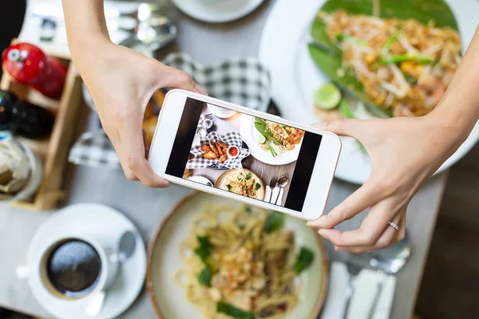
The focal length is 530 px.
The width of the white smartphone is 3.2 inches.
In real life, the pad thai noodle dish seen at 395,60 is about 6.7 inches long.
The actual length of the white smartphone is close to 6.4 inches.
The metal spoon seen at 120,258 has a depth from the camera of 23.4 inches.
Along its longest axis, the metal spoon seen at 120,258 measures 4.2 inches.
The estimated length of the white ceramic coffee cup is 4.3 inches.
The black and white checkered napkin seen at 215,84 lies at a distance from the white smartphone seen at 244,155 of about 6.3 inches.
